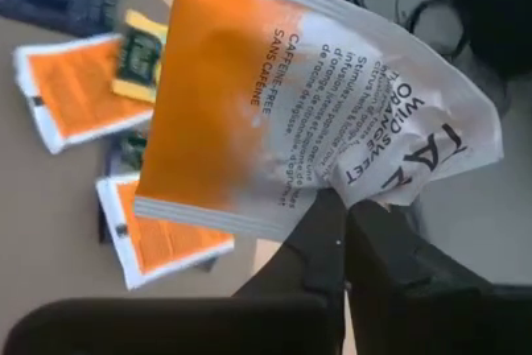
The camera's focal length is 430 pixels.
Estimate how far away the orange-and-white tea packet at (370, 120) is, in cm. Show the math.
Physical size: about 8.2 cm
Edge pixels: (160, 83), (502, 143)
Apparent size = sqrt((502 - 160)^2 + (143 - 83)^2) = 347 px
Depth = focal length * physical size / apparent size = 430 * 8.2 / 347 = 10.2 cm
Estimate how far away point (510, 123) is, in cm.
232.9
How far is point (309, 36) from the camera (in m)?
0.092
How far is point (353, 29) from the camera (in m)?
0.093
